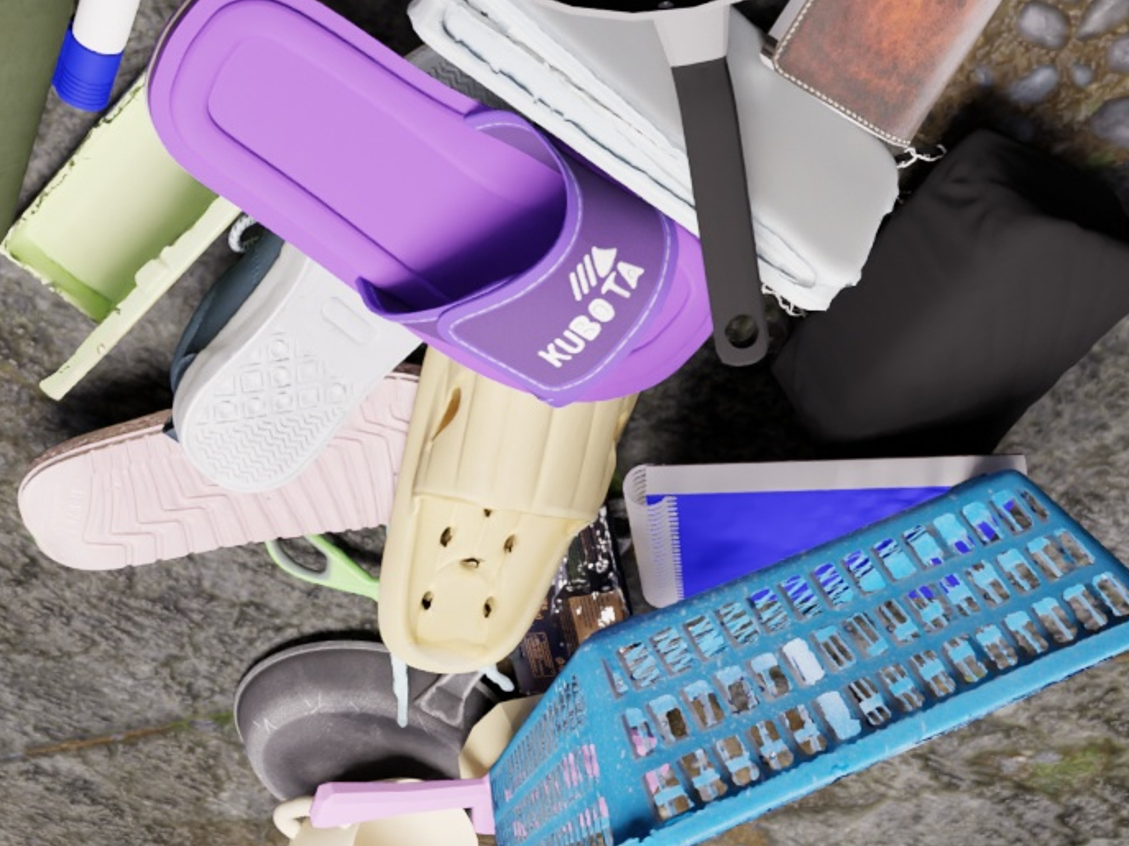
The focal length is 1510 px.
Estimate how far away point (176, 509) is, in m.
0.750
